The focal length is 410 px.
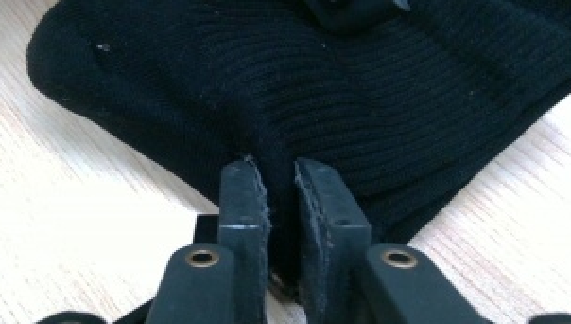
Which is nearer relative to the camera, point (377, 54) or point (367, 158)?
point (367, 158)

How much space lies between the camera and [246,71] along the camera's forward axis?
0.313ft

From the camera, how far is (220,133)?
0.093m

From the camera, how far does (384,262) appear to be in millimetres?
67

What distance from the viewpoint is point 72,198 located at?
0.111 meters

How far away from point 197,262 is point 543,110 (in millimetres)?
91

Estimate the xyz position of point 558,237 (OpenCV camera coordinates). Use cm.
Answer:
(7.9, 2.2, 12.9)

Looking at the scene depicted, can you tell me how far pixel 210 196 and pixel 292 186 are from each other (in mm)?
23

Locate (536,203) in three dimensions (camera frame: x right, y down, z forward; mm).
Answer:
(76, 13, 133)

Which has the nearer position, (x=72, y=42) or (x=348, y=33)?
(x=72, y=42)

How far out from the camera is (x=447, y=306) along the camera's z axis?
0.058 m

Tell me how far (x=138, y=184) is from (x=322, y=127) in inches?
2.23

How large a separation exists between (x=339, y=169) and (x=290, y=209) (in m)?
0.015

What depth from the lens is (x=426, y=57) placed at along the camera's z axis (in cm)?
11.8

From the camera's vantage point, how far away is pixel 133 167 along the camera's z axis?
0.389ft

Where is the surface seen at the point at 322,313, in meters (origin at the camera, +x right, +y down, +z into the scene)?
(0.006, 0.027, 0.075)

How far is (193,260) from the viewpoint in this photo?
0.066 m

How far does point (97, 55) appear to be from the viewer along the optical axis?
0.094 m

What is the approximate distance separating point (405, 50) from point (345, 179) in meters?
0.047

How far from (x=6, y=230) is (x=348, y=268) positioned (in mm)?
93
